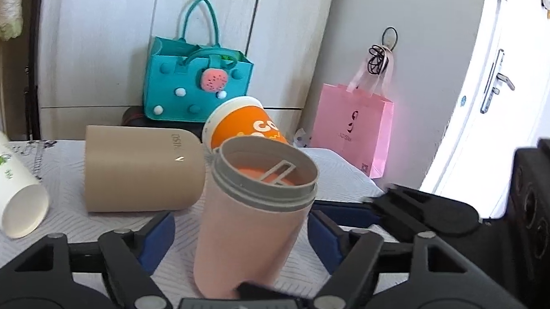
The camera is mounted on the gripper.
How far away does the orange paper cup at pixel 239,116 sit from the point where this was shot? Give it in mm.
Roughly 338 mm.
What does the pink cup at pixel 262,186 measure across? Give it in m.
0.056 m
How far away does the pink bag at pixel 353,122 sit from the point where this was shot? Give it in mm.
Close to 975 mm.
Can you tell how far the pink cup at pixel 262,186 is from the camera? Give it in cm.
14.5 cm.
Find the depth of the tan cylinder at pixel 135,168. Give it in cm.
23.0 cm.
